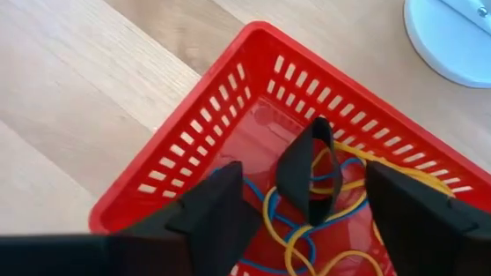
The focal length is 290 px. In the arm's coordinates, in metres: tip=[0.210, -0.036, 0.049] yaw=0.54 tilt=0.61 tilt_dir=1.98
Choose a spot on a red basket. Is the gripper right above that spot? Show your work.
Red basket: pixel (270, 85)
Going straight down, the gripper lands at: (294, 180)
Error right in the image ≈ -0.012 m
Error up in the image ≈ 0.055 m
Image right, in the arm's axes = (cos(yaw), sin(yaw)) = (cos(0.54), sin(0.54)) = (0.858, 0.514)
Image up, in the arm's axes = (-sin(yaw), cos(yaw)) = (-0.514, 0.858)
Move = error right × image right + error up × image up = -0.012 × (0.858, 0.514) + 0.055 × (-0.514, 0.858) = (-0.039, 0.041) m
Goal = tip + move = (0.210, -0.036) + (-0.039, 0.041) = (0.171, 0.005) m
Distance to move = √((-0.039)² + 0.041²) = 0.057 m
Lined up (within 0.02 m)? 0.057 ≥ 0.02, so no
